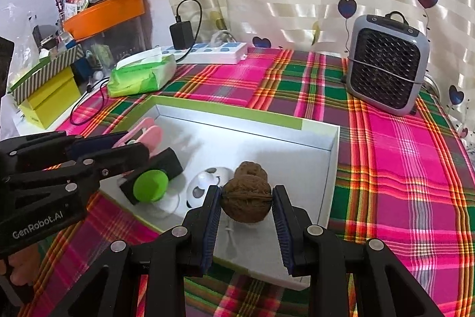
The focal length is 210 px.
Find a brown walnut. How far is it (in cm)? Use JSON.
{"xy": [247, 200], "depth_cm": 10.9}
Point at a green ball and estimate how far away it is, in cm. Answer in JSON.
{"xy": [151, 185], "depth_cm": 15.9}
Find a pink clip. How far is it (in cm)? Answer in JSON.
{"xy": [148, 133], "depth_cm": 14.5}
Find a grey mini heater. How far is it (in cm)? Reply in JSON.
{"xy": [388, 71], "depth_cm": 21.7}
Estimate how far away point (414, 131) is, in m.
0.222
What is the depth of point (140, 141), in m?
0.140
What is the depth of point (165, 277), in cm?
5.3
